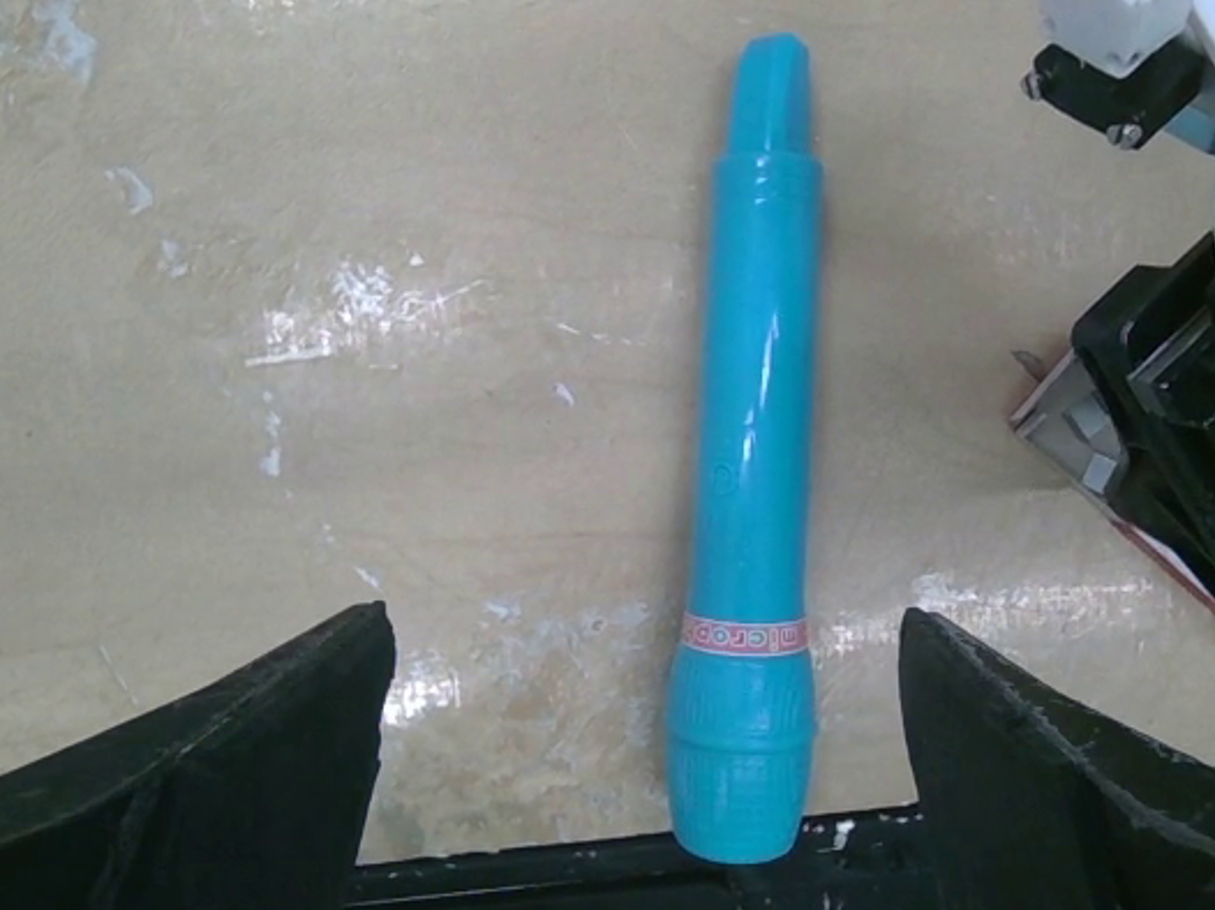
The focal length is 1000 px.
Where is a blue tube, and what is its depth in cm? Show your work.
Location: (758, 412)
Edges: (738, 862), (750, 43)
Size in the image = √((750 − 738)² + (862 − 43)²) = 819 px
Real size ≈ 23.1 cm
Depth = focal length × real size ÷ size in the image = 1000 × 23.1 ÷ 819 = 28.2 cm
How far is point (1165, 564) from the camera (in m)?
0.320
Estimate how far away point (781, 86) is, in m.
0.276
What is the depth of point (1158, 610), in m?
0.328
